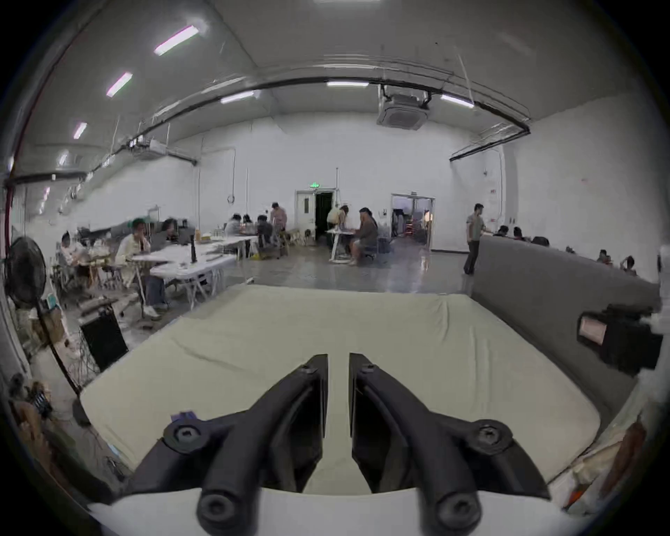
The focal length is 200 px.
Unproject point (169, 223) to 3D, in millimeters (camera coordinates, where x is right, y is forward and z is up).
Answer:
(-2381, 2162, 651)

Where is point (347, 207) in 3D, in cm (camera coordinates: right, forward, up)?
(39.7, 613.5, 196.8)

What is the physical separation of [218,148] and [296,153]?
3.512 metres

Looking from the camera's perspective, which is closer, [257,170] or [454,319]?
[454,319]

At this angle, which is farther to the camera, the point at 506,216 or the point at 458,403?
the point at 506,216

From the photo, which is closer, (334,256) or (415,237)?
(334,256)

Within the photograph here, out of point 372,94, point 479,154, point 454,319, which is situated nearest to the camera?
point 454,319

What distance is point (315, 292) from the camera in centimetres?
145.1

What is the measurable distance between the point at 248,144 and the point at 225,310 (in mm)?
7772

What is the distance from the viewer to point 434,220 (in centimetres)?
666.3

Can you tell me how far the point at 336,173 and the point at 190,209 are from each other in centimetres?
648.9

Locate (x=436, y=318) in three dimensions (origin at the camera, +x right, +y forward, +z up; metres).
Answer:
(0.596, 1.056, -0.297)

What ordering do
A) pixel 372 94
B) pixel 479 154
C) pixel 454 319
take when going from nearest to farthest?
pixel 454 319 → pixel 372 94 → pixel 479 154

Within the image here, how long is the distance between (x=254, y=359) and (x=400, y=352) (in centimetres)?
60.5

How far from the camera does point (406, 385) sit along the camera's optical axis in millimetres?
587

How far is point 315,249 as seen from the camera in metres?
6.440

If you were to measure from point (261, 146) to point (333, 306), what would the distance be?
7.586 m

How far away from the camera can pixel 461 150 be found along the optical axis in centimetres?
548.5

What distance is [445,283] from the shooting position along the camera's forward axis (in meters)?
3.464

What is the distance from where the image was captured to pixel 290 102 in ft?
16.543

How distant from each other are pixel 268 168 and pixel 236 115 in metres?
2.666

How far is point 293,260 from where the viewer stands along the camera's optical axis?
15.623 ft

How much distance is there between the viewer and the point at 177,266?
1074mm
